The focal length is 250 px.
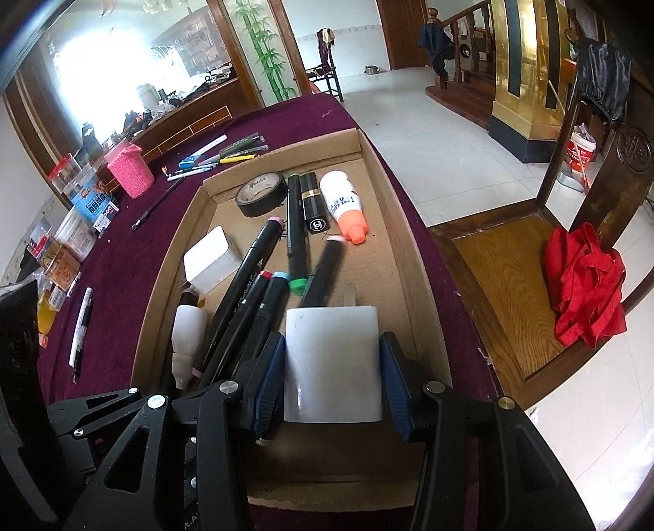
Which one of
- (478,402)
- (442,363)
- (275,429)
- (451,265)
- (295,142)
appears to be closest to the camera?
(478,402)

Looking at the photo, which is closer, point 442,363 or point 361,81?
point 442,363

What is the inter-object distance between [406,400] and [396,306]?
87 millimetres

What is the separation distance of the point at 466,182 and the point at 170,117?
1.677 meters

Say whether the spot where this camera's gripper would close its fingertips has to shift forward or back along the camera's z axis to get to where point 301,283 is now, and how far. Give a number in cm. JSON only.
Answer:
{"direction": "forward", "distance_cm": 4.4}

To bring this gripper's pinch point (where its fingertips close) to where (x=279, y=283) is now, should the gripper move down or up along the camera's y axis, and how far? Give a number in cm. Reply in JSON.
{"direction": "up", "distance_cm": 3.2}

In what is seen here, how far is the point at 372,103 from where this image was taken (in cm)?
231.6

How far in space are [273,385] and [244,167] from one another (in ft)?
0.842

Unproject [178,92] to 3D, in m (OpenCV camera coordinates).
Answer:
(-0.777, -0.954, 0.863)

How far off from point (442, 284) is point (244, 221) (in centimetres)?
20.3

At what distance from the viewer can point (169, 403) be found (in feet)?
0.216

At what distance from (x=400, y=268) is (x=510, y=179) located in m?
1.691

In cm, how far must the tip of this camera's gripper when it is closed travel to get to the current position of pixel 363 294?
5.0

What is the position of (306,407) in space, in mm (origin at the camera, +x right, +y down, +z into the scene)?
(-10, 59, 102)

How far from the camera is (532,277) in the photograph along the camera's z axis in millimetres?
405

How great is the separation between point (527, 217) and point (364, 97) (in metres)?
2.891

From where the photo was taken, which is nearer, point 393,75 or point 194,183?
point 194,183

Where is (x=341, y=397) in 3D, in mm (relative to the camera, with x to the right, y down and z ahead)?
(6, 54, 102)

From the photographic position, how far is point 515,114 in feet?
3.771

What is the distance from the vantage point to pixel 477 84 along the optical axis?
1.787 m

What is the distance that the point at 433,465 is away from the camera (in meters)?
0.046

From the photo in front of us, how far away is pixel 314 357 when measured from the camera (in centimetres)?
10.8

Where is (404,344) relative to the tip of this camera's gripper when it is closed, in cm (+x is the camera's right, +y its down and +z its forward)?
(4.4, 0.4, 1.1)

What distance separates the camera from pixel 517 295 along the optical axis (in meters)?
0.396

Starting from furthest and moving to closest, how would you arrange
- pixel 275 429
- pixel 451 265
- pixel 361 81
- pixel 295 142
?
pixel 361 81
pixel 451 265
pixel 295 142
pixel 275 429

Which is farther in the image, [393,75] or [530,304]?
[393,75]

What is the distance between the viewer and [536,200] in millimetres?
494
